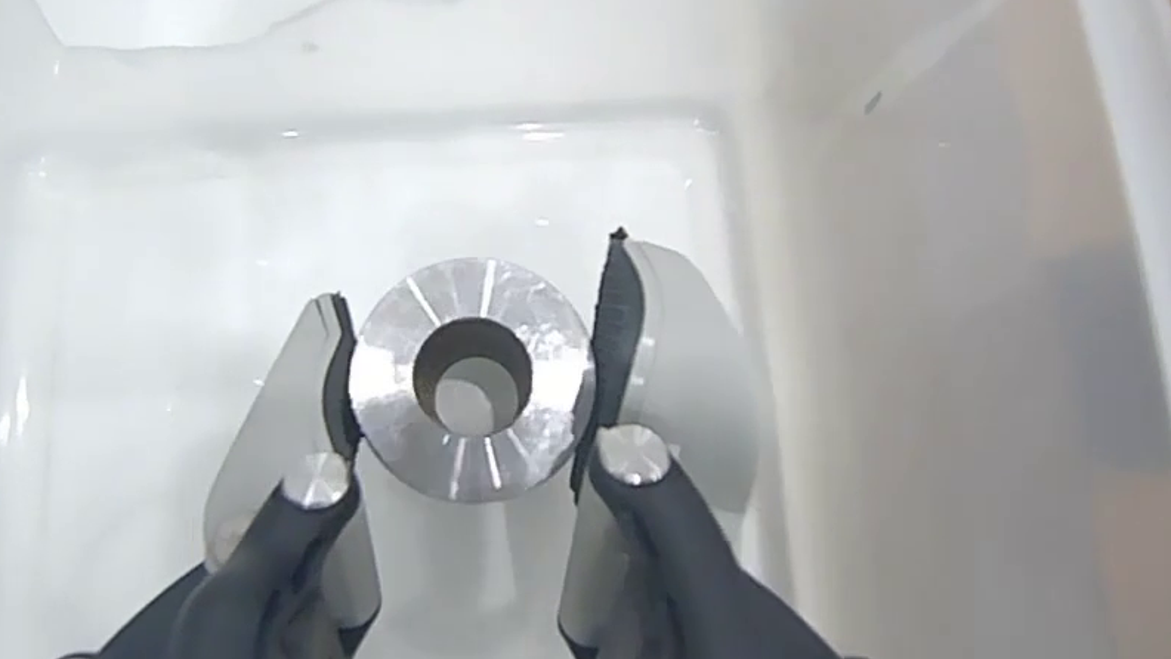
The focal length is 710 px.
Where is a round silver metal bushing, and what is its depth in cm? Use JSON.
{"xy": [540, 420], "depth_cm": 10.6}
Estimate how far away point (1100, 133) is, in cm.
7.3
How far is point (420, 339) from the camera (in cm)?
11.0
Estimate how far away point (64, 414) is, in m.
0.16
